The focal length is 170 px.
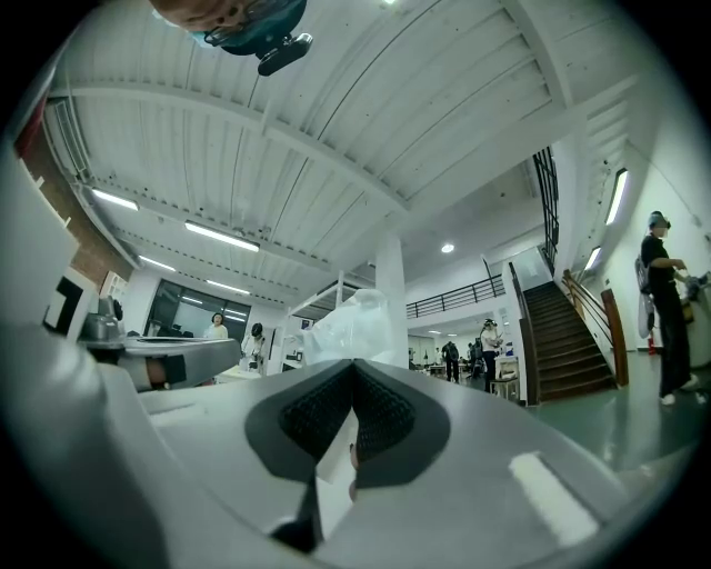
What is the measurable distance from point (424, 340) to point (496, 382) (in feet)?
17.817

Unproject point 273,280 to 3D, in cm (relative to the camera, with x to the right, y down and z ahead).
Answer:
(-219.2, 5.3, 418.1)

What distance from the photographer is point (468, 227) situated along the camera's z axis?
5525 mm

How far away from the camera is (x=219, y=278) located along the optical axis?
4026mm

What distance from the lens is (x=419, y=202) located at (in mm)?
1702

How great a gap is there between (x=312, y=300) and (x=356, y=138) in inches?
72.43

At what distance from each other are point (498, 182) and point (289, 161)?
5743 millimetres

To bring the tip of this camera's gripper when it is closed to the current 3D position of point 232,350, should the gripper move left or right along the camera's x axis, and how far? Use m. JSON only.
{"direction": "left", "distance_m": 0.104}

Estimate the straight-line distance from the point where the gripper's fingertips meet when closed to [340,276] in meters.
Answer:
1.552

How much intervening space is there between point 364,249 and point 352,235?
29.1 cm

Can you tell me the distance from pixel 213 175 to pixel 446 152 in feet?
8.471

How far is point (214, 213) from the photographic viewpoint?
6.690 ft

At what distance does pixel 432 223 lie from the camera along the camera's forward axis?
557.8 cm

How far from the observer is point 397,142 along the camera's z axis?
1.252 m

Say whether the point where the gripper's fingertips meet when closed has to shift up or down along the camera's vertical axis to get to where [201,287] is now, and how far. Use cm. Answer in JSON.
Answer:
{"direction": "down", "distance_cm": 22.9}

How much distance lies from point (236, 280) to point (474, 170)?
5.452 m

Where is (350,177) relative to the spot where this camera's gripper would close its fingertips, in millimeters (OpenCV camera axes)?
(-51, -1000, 1324)

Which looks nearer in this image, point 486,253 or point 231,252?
point 231,252

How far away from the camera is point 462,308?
19.171ft

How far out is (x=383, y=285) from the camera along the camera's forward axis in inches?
68.88

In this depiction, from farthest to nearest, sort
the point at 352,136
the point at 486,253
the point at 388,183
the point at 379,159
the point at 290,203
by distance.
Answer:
1. the point at 486,253
2. the point at 290,203
3. the point at 388,183
4. the point at 379,159
5. the point at 352,136

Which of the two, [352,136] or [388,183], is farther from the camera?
[388,183]

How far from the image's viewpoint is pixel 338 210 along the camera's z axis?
2.060m

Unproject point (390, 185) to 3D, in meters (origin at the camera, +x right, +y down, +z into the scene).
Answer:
(0.368, -1.020, 1.674)

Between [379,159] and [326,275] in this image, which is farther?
[326,275]

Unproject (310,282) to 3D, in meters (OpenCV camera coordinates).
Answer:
(-1.185, 0.108, 4.218)

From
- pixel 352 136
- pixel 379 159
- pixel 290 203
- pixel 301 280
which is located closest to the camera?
pixel 352 136
